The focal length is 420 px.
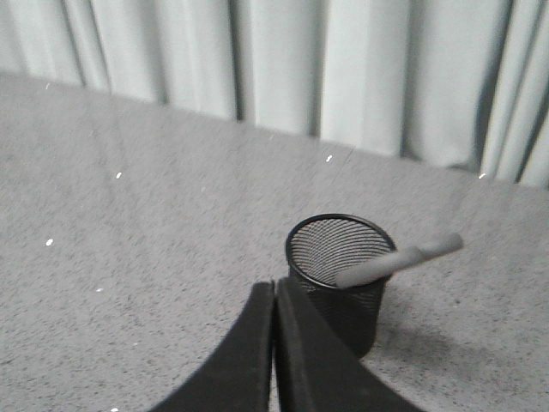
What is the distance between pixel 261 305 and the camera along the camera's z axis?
3.76 inches

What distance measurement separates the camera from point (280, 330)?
0.295ft

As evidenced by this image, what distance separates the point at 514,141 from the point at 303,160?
0.293 m

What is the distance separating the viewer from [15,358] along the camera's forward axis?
0.358 meters

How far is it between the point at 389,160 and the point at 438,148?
0.291ft

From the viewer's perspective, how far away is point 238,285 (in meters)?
0.429

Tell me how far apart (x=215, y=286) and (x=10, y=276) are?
21.0 cm

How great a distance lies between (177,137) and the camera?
68.2cm

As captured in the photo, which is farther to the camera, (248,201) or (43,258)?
(248,201)

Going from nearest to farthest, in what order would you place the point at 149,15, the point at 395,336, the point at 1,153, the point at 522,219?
the point at 395,336
the point at 522,219
the point at 1,153
the point at 149,15

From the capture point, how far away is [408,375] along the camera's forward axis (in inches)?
13.80

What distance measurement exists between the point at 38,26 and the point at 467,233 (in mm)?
843

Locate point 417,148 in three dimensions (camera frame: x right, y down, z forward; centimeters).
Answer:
(22.2, -7.7, 67.0)

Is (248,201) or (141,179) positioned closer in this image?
(248,201)

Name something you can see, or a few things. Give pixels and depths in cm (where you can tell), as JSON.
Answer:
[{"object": "bucket", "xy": [340, 273]}, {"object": "grey scissors handle", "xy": [400, 260], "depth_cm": 23.3}]

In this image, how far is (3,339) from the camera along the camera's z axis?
37.3 centimetres

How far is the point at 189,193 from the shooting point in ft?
1.830

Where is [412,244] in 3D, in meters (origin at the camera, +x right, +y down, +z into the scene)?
(0.154, 0.054, 0.484)
